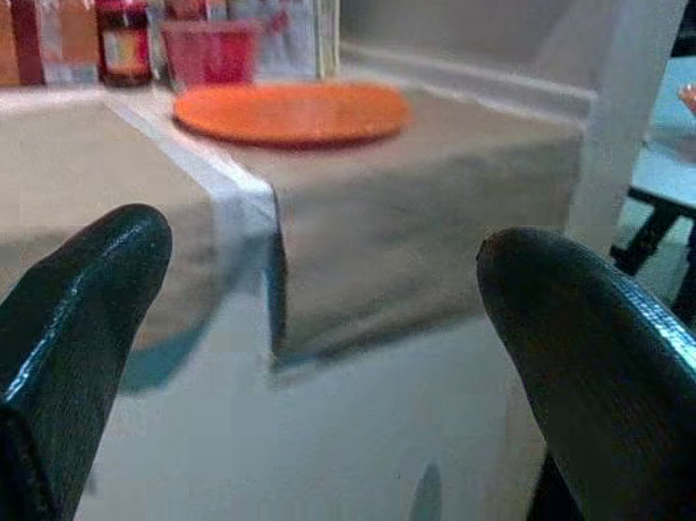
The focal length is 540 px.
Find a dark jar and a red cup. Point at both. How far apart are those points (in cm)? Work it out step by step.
Dark jar: pixel (122, 16), depth: about 62.6 cm
Red cup: pixel (208, 52), depth: about 60.9 cm
Offset in the image plane: about 11.4 cm
Depth offset = 62.6 - 60.9 = 1.7 cm
Total distance = sqrt(offset in the image plane^2 + depth offset^2) = sqrt(11.4^2 + 1.7^2) = 11.5 cm
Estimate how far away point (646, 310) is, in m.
0.068
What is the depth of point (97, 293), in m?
0.074
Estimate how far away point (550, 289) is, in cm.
8.0
